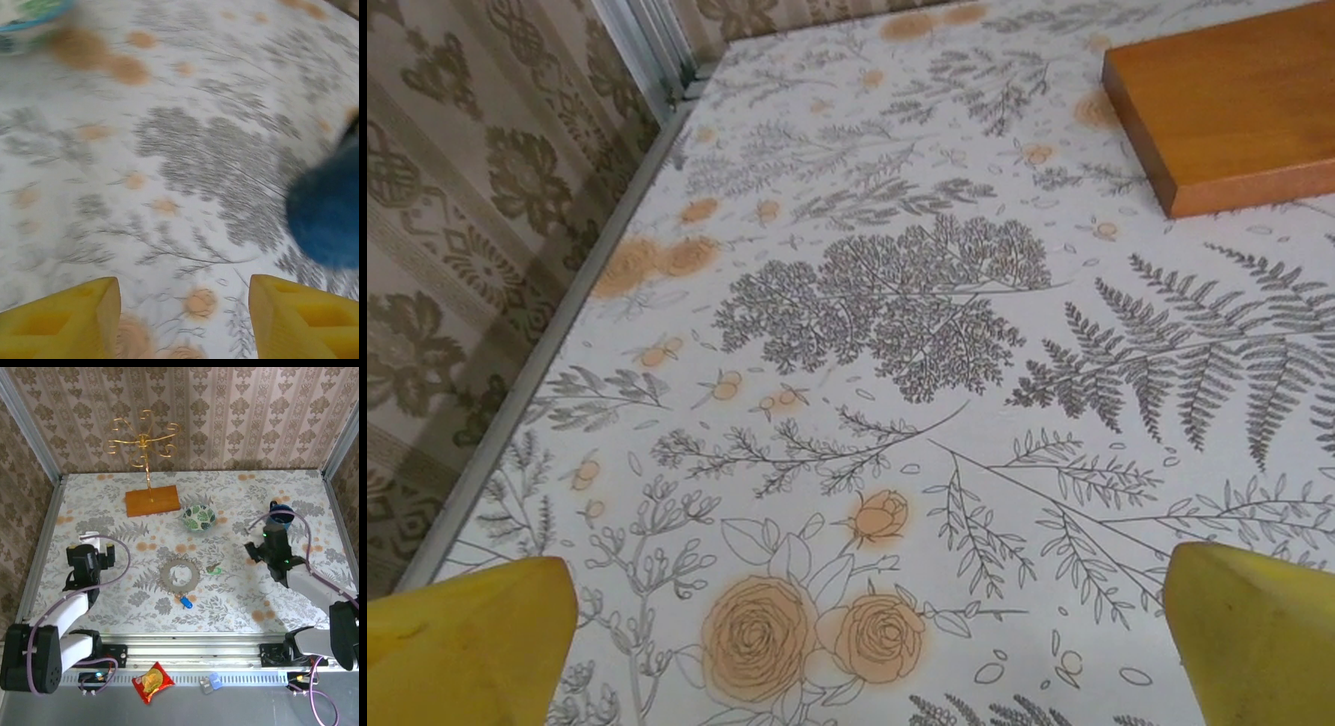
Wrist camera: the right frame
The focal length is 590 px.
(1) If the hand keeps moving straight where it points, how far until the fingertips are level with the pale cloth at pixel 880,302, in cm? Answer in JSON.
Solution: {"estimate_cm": 18.3}
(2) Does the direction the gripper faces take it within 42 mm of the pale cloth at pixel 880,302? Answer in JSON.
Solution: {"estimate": true}
